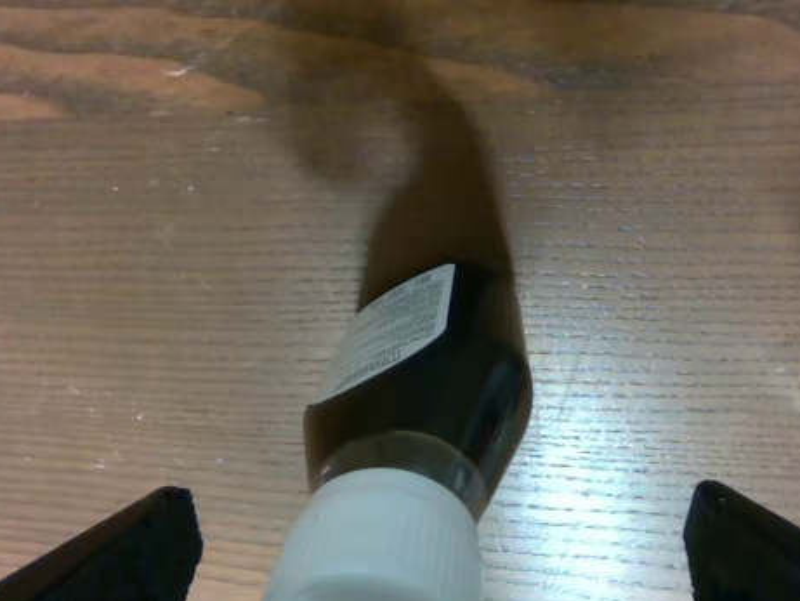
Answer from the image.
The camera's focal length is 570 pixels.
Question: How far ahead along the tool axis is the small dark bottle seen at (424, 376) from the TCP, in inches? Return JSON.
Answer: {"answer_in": 0.7}

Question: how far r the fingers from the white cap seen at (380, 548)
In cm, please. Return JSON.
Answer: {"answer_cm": 2.6}

